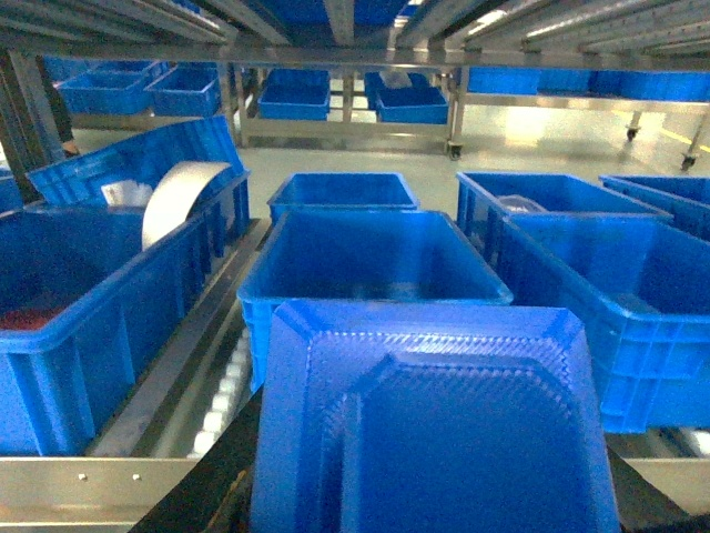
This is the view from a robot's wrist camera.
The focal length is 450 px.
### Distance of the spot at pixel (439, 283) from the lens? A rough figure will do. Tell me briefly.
Roughly 0.86 metres from the viewpoint.

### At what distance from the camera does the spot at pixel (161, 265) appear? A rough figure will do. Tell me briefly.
About 0.67 metres.

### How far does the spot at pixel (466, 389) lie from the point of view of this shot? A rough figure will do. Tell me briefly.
The depth is 0.07 metres.

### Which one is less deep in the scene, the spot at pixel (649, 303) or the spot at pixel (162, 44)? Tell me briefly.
the spot at pixel (649, 303)

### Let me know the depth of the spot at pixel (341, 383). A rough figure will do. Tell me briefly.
The camera is 0.07 metres from the spot at pixel (341, 383).

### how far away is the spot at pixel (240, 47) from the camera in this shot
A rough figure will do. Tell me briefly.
About 1.07 metres from the camera.

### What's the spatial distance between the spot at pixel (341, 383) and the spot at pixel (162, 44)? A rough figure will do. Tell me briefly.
Approximately 1.23 metres.

